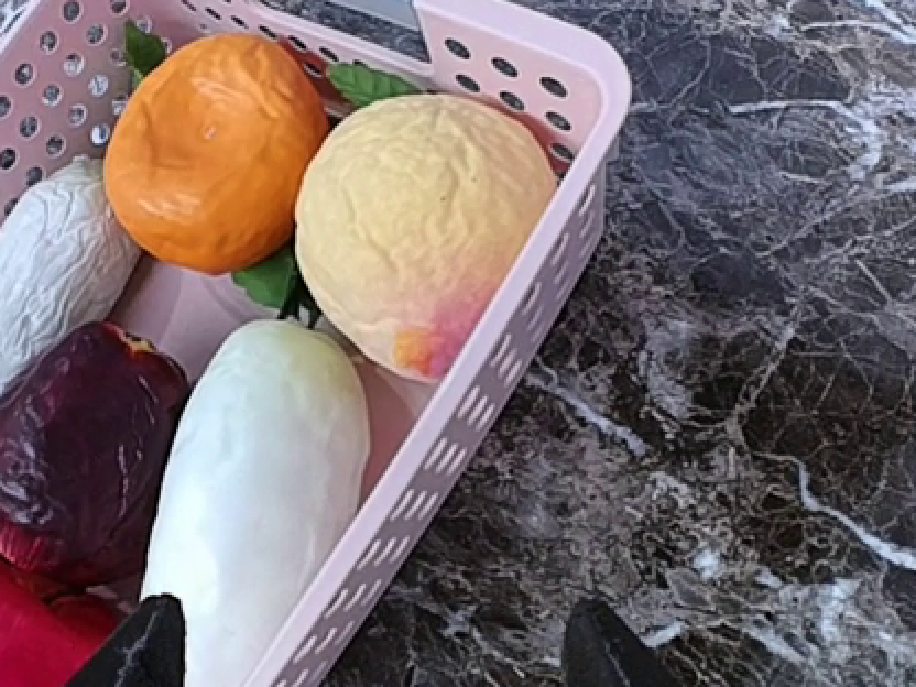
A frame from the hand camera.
Scanning the photo bottom row first and moving up, which gets encountered earlier, the green leaf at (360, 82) or the yellow ball?
Answer:
the yellow ball
Reading the photo row by row from the bottom, which of the green leaf or the yellow ball would you reach first?
Answer:
the yellow ball
